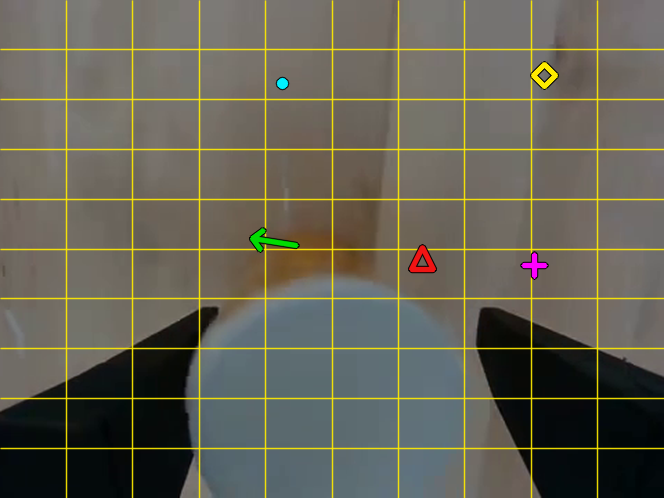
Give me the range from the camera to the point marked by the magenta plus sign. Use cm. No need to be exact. 13 centimetres
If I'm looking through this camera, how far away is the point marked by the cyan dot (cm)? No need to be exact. 11 centimetres
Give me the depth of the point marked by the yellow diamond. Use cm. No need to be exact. 12 centimetres
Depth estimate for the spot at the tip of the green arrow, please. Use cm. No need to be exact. 11 centimetres
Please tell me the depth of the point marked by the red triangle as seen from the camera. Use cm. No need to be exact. 12 centimetres
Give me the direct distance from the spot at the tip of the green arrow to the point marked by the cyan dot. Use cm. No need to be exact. 4 centimetres
